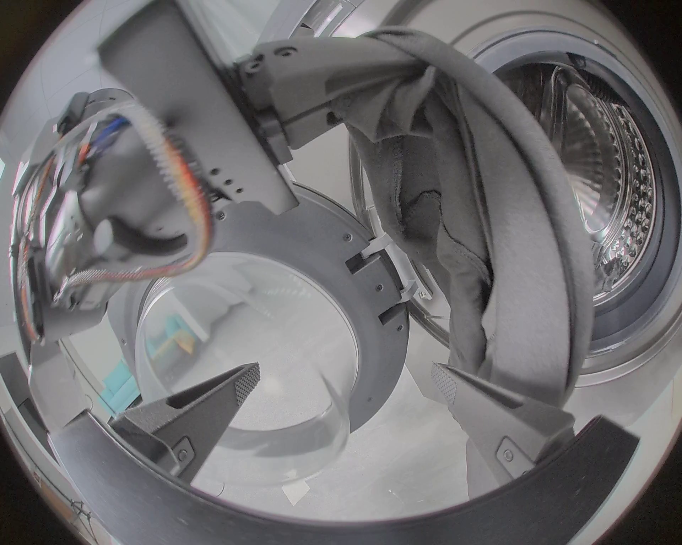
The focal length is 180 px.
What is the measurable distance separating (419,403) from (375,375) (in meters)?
0.368

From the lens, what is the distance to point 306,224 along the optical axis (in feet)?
0.579

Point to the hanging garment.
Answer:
(512, 233)

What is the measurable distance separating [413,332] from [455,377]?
23.7cm

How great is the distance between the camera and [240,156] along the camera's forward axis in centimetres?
4.4

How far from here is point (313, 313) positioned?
20.1cm

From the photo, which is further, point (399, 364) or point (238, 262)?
point (399, 364)

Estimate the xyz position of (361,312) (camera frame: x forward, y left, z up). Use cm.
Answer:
(20.8, -2.2, -4.6)

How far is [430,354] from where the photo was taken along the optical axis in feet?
0.983

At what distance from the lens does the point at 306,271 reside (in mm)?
185

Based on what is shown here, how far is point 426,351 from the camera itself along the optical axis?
0.984 feet

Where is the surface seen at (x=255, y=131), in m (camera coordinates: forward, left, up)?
(0.043, 0.025, 0.041)

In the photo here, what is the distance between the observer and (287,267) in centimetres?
18.1

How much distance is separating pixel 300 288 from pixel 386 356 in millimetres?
146

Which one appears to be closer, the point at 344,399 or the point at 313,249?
the point at 313,249

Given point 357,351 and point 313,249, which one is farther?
point 357,351

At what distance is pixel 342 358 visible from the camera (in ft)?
0.729

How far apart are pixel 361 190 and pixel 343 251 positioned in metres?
0.081
